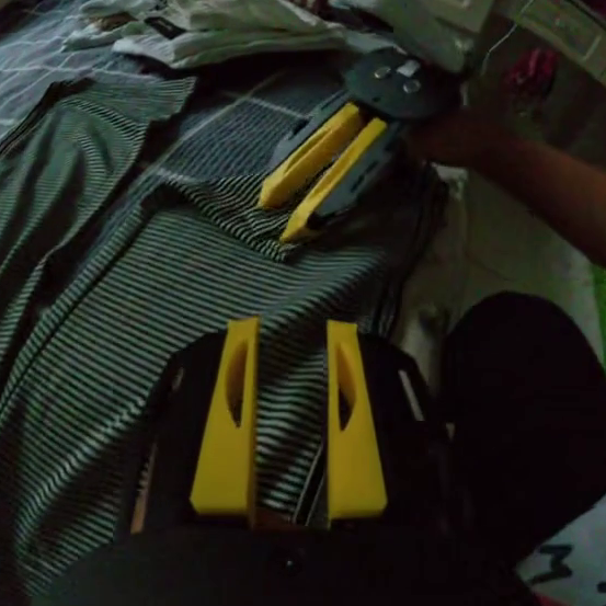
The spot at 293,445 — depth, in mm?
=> 280 millimetres
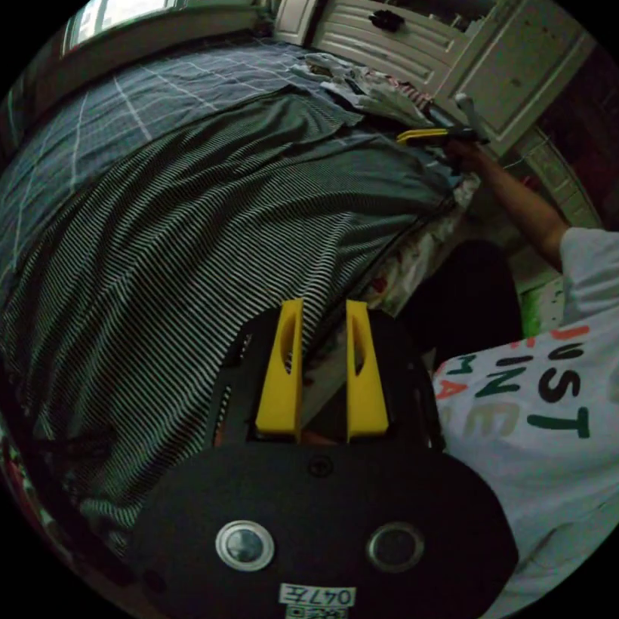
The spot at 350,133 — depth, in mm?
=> 694 millimetres
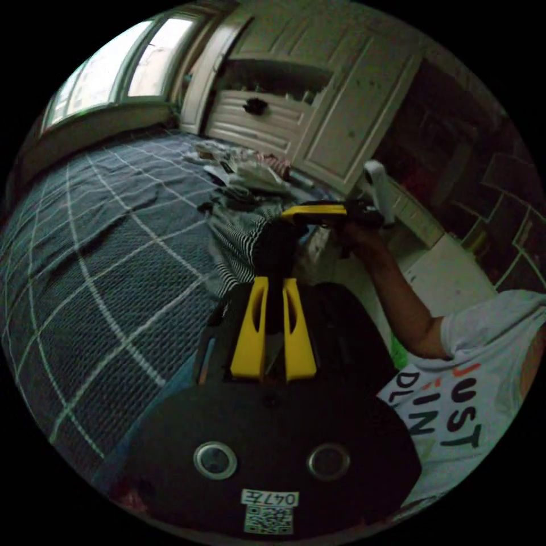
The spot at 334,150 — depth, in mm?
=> 1343 millimetres
